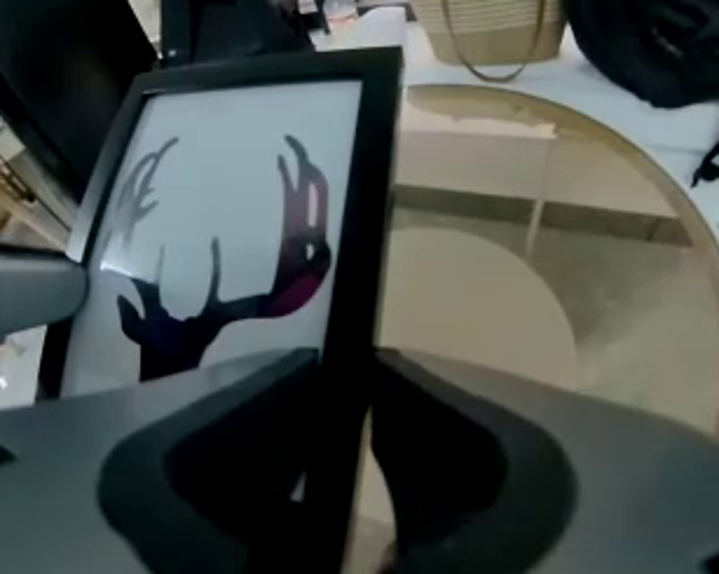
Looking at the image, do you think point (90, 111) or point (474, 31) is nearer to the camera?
point (474, 31)

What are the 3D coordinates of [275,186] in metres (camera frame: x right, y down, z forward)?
(-0.032, -0.037, 0.126)

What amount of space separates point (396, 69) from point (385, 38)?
53.6 cm

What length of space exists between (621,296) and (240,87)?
66.8cm

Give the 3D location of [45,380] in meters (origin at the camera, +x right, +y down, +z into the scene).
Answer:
(-0.148, 0.057, 0.143)

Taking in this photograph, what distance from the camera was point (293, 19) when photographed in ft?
1.899

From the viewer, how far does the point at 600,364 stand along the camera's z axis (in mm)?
543

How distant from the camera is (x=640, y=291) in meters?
0.541

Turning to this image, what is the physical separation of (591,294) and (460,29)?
1.662 feet

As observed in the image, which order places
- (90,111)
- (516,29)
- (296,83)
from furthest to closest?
1. (90,111)
2. (516,29)
3. (296,83)

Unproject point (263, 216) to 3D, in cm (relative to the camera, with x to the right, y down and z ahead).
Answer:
(-3.6, -2.5, 12.8)

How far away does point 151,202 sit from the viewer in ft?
0.451

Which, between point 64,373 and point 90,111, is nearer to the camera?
point 64,373

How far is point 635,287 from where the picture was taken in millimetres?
546

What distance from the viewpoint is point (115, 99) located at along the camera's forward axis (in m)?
0.592

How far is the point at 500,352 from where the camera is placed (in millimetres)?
492

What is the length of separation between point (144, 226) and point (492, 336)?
18.49 inches

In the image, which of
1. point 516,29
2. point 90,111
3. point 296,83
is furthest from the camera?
point 90,111

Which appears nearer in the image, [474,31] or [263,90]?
[263,90]

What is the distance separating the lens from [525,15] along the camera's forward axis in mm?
404

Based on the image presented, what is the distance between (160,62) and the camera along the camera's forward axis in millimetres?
594

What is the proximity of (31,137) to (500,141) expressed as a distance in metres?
0.825

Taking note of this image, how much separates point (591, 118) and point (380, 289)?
0.374m
